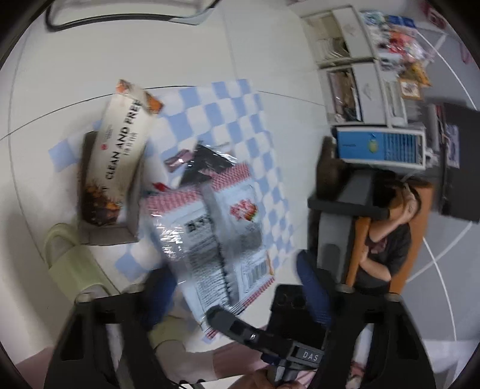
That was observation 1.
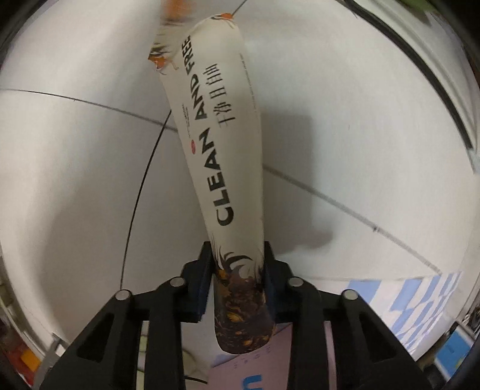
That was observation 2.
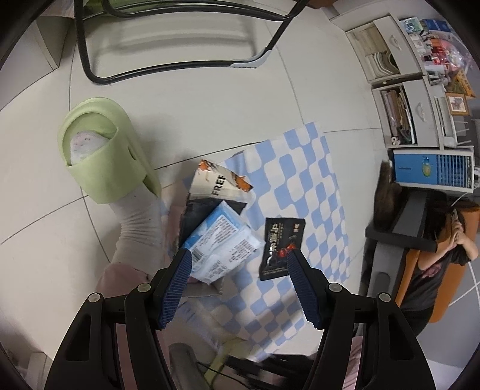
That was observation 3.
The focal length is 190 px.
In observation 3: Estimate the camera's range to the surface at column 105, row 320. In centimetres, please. 5.4 cm
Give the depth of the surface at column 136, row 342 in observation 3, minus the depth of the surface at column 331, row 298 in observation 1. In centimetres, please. -3.2 cm
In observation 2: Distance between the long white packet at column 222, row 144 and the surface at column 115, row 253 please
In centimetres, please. 15.2 cm
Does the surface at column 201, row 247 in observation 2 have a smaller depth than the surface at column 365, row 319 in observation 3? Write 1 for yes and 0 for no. 0
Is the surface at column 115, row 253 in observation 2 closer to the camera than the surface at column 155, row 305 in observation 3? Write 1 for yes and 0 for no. 0
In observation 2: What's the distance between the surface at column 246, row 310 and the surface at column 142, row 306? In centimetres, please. 5.9 cm
